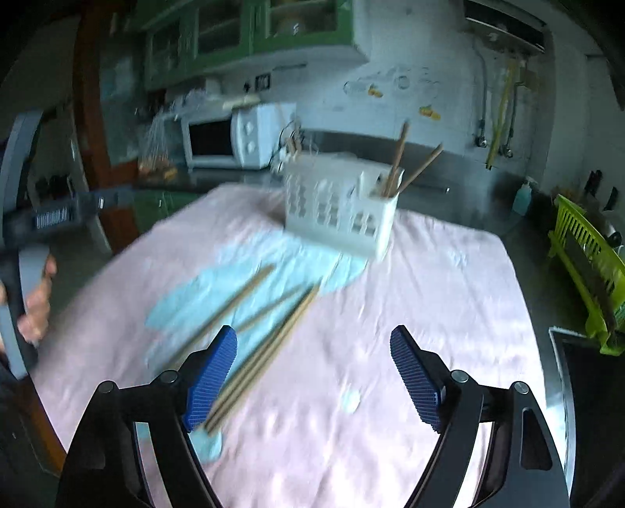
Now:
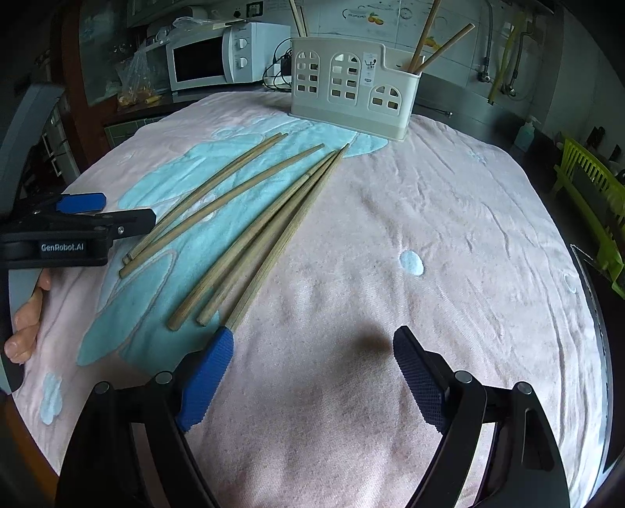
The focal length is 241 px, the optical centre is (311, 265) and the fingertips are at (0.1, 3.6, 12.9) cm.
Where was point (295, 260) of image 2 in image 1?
[268, 395]
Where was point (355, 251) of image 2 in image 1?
[308, 391]
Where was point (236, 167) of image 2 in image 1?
[234, 305]
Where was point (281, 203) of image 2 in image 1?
[261, 351]
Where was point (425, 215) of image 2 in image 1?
[372, 357]
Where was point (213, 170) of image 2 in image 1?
[217, 306]
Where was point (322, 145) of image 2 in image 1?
[304, 282]
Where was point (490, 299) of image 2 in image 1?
[410, 425]
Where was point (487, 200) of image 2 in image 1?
[447, 321]
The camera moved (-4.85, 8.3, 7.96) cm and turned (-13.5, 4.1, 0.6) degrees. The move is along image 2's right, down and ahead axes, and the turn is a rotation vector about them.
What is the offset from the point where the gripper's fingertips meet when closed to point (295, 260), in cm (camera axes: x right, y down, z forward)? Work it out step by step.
Same point in image 1: (268, 395)
Lens distortion: too large to triangulate
Depth ≈ 15.6 cm
Right of the camera = (x - centre x) * depth / focal length = (295 - 311) * 15.6 / 241 = -1.0 cm
Down from the camera = (y - centre y) * depth / focal length = (260 - 265) * 15.6 / 241 = -0.3 cm
From the fingertips = (right, down, depth) - fingertips = (-1.0, -0.3, 15.6) - (0.1, 3.6, 12.9) = (-1.1, -3.9, 2.7) cm
Would the fingertips close on that exact spot? no
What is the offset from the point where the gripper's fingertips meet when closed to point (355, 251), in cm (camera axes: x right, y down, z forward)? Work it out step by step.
Same point in image 1: (308, 391)
Lens distortion: too large to triangulate
Depth ≈ 16.2 cm
Right of the camera = (x - centre x) * depth / focal length = (355 - 311) * 16.2 / 241 = 3.0 cm
Down from the camera = (y - centre y) * depth / focal length = (251 - 265) * 16.2 / 241 = -0.9 cm
From the fingertips = (right, down, depth) - fingertips = (3.0, -0.9, 16.2) - (0.1, 3.6, 12.9) = (2.9, -4.5, 3.3) cm
Would the fingertips close on that exact spot? no
